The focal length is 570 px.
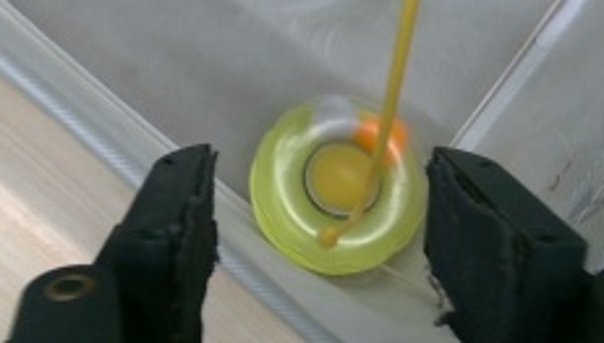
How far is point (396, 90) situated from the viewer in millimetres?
326

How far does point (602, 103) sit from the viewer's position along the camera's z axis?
199 mm

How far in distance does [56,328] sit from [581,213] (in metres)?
0.14

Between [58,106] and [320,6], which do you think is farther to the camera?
[320,6]

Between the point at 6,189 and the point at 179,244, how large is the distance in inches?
11.93

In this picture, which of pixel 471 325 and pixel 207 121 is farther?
pixel 207 121

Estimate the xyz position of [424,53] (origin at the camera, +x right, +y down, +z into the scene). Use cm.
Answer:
(7.0, -6.8, 33.0)

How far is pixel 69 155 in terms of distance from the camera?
1.087 ft

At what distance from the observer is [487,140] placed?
31.7 centimetres

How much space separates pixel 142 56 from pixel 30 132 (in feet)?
0.27

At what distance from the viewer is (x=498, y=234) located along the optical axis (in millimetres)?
80

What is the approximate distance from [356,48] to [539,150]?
0.450ft

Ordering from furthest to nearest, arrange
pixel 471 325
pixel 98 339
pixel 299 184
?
pixel 299 184 → pixel 471 325 → pixel 98 339

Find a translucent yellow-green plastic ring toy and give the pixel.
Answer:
[341, 187]

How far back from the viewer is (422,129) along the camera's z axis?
33.0cm

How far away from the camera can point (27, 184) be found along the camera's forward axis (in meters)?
0.33

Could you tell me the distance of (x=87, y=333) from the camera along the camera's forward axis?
62 mm

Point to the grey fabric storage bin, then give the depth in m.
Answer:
[111,11], 0.334 m

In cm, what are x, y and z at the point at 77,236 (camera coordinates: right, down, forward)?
(-13.3, 3.9, 33.0)
